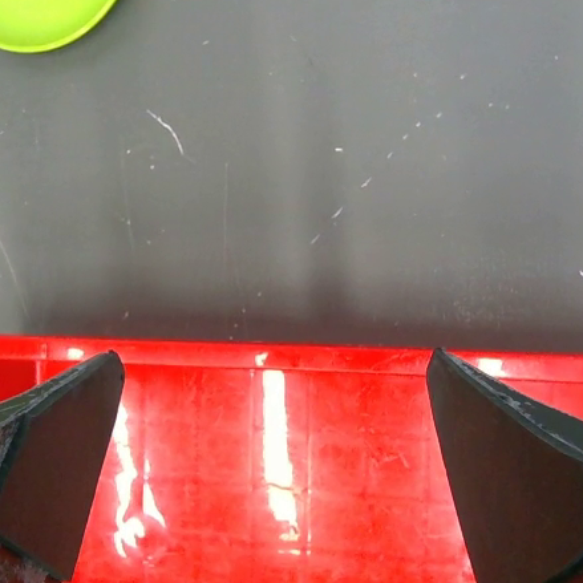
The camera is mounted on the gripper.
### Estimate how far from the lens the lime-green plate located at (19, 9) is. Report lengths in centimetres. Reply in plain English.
Estimated at 37.0 centimeters.

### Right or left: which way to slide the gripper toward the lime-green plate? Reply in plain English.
Should be left.

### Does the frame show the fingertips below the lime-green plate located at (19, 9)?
Yes.

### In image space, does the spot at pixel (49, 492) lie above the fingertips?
No.

